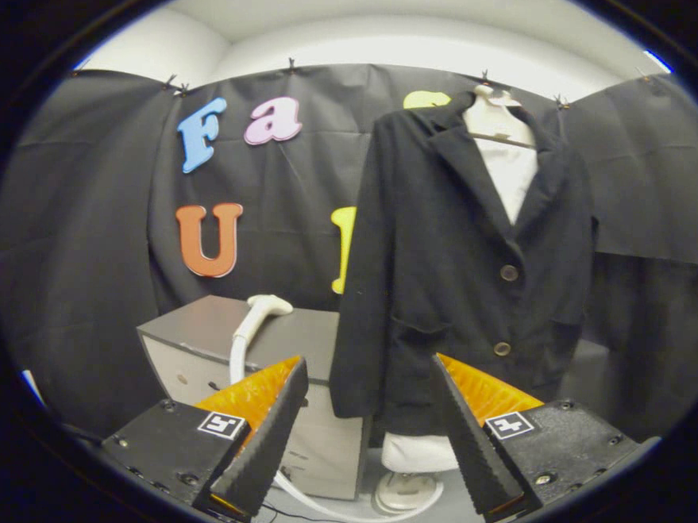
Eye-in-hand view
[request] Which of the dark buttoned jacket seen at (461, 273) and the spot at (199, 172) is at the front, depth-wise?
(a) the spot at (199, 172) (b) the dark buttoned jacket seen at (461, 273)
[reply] b
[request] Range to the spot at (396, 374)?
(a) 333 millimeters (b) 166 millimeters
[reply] a
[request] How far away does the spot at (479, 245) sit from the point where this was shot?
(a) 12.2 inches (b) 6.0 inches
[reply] a
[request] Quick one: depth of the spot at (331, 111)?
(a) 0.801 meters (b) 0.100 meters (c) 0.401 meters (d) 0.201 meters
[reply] a
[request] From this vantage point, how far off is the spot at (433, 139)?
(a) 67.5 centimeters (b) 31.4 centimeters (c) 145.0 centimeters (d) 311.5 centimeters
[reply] b
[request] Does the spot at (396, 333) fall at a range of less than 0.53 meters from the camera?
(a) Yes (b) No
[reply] a
